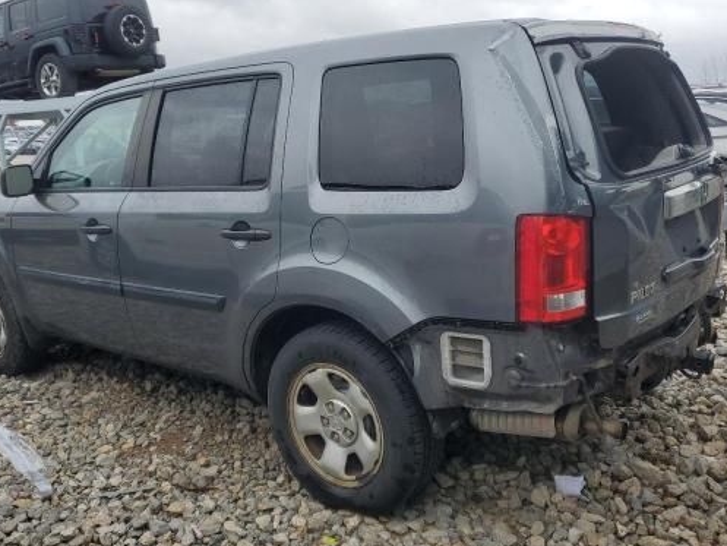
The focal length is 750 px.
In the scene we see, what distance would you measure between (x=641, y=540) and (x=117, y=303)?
253 centimetres

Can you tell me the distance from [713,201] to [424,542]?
1818 mm

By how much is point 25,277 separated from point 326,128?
7.61 ft

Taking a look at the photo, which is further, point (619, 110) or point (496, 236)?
point (619, 110)

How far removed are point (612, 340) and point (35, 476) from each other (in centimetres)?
253

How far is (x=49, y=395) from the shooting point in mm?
4335

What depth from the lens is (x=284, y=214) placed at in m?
2.89

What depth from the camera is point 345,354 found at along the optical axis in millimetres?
2765

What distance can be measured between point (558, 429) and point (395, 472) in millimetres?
605

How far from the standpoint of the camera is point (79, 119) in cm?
399

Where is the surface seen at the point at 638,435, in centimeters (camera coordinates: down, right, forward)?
(74, 126, 352)

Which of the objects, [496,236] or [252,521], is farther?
[252,521]

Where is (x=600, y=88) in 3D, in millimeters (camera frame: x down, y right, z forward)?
(-656, 842, 2689)

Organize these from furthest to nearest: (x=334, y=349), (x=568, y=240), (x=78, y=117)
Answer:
(x=78, y=117)
(x=334, y=349)
(x=568, y=240)

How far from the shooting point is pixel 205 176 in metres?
3.26

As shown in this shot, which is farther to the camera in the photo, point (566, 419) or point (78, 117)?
point (78, 117)

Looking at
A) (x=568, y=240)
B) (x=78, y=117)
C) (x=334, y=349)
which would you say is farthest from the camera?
(x=78, y=117)

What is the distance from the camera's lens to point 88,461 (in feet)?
11.6

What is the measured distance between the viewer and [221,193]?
3145mm

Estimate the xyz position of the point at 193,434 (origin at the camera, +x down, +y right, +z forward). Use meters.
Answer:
(0.80, -0.84, 3.75)

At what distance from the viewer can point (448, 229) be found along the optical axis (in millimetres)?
2478

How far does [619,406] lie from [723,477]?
0.68m

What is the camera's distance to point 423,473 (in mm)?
2755
